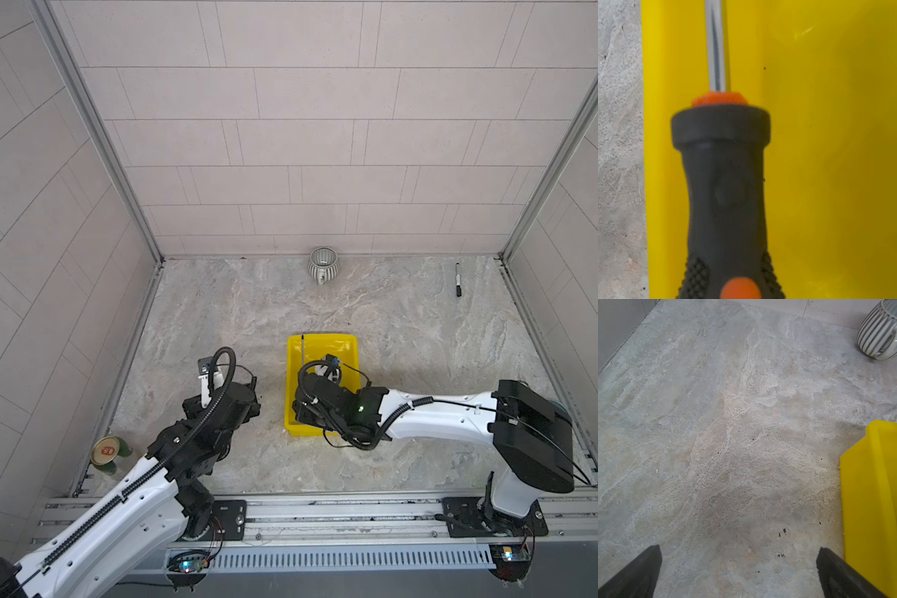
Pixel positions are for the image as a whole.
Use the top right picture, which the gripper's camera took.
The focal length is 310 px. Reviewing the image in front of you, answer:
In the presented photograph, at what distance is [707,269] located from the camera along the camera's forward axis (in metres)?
0.07

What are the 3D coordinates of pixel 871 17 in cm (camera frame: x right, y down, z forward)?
(5.3, -5.1, 14.4)

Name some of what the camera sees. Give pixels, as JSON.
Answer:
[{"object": "screwdriver", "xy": [728, 218]}]

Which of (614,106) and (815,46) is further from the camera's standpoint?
(614,106)

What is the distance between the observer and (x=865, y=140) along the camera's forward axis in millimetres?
139

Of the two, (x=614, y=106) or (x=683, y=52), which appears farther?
(x=614, y=106)

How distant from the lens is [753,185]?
2.80 inches

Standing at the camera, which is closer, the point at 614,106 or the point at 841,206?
the point at 841,206

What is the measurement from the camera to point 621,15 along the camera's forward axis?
0.26 m

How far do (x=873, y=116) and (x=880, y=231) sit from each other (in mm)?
46

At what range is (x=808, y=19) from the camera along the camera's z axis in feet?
0.52

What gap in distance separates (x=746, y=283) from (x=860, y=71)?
110 millimetres

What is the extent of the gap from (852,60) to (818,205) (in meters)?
0.06

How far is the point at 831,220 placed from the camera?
0.14 meters

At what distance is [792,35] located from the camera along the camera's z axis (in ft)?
0.53

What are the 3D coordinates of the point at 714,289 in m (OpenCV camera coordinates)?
(-0.007, 0.028, 0.064)

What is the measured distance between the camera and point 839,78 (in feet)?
0.49
